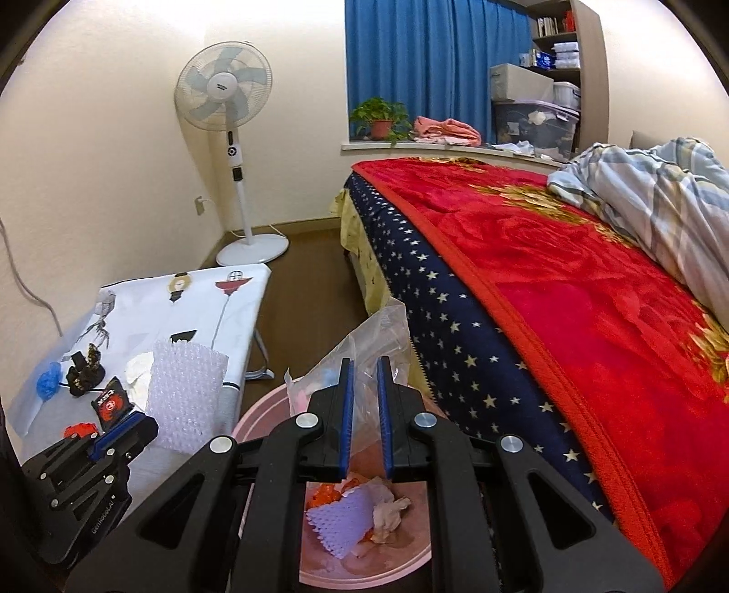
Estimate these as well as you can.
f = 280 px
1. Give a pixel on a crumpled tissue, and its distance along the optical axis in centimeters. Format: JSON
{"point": [387, 507], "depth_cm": 35.9}
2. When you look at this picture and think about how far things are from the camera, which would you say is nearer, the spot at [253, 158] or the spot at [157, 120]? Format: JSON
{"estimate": "spot at [157, 120]"}
